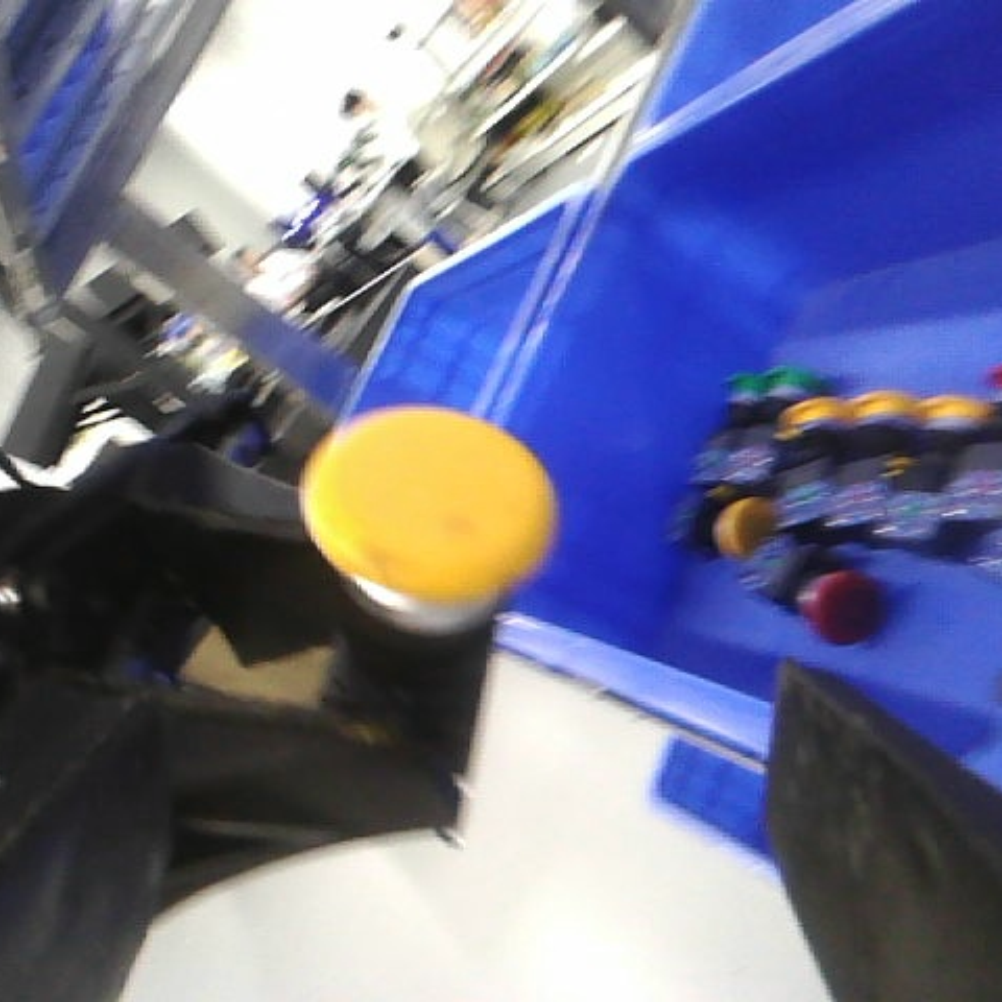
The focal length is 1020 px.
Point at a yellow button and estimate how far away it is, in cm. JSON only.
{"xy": [426, 502], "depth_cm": 14.6}
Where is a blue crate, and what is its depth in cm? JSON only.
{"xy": [886, 207], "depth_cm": 58.9}
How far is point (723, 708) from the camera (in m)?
0.33
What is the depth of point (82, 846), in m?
0.09
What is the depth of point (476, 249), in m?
0.96
